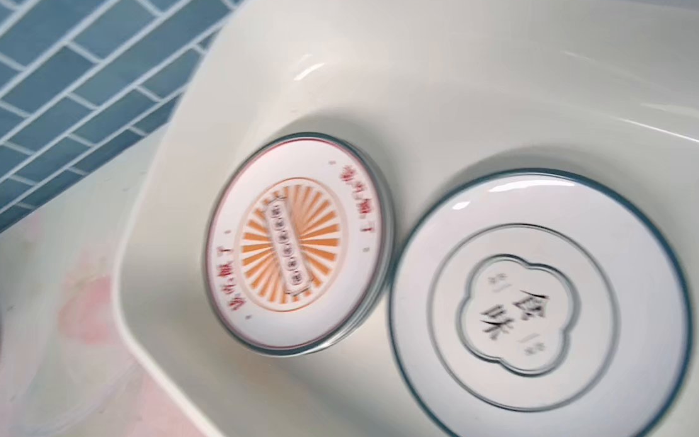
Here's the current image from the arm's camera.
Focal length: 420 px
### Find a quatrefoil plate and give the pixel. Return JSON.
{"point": [537, 313]}

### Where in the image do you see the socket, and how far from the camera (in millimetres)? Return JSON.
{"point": null, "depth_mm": null}

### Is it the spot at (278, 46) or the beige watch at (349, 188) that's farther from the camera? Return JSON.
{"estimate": null}

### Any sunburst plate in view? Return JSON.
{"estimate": true}

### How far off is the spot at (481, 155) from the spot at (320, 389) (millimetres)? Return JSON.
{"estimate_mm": 222}

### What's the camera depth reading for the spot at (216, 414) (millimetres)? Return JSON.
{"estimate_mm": 293}

